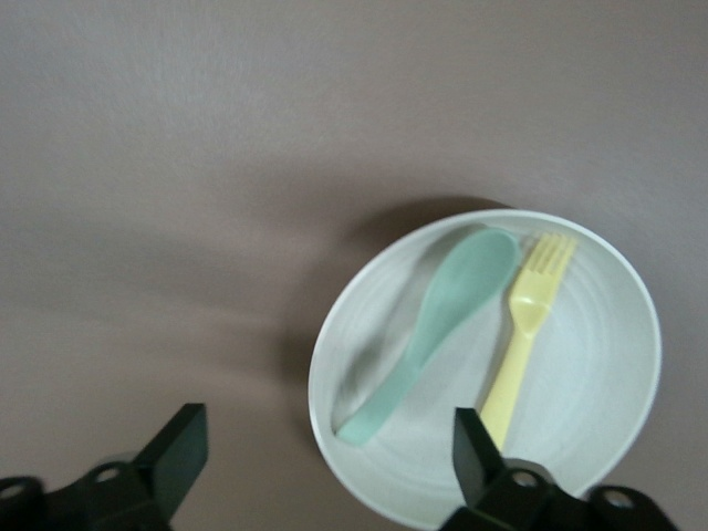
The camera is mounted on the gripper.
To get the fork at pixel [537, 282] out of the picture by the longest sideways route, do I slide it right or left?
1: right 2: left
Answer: 2
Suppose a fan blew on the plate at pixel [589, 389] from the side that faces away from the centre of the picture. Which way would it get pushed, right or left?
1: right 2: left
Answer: 2
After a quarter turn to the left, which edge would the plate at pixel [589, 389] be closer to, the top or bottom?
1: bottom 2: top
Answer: 2
